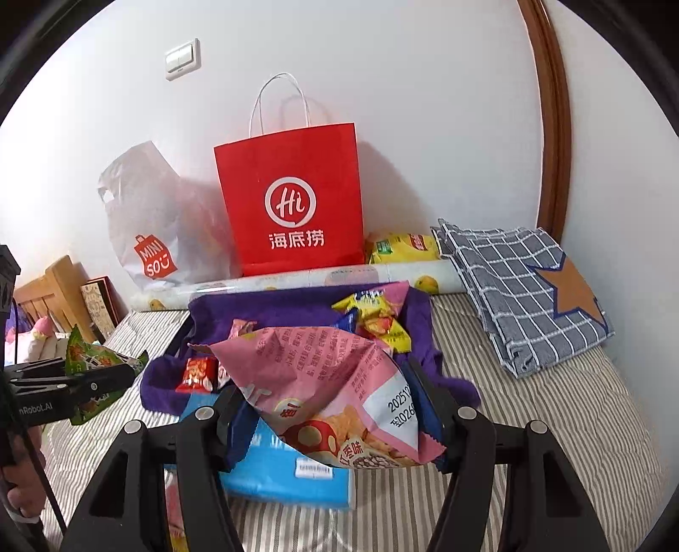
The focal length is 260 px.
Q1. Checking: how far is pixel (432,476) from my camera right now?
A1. 17.8 cm

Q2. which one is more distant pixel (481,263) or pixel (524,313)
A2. pixel (481,263)

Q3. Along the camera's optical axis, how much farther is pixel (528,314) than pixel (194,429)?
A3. 22.7 cm

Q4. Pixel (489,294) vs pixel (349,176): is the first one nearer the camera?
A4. yes

